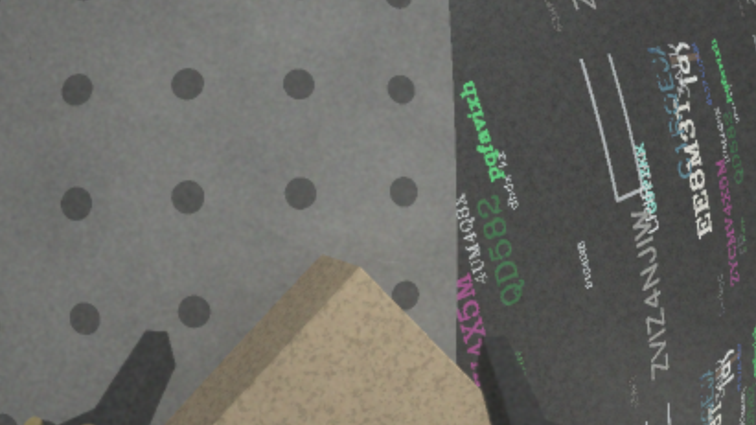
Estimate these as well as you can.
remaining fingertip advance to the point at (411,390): 0.03 m
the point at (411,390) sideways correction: 0.03 m to the right
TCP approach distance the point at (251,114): 0.10 m
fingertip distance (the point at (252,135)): 0.11 m
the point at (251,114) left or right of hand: left
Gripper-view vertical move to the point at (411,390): down
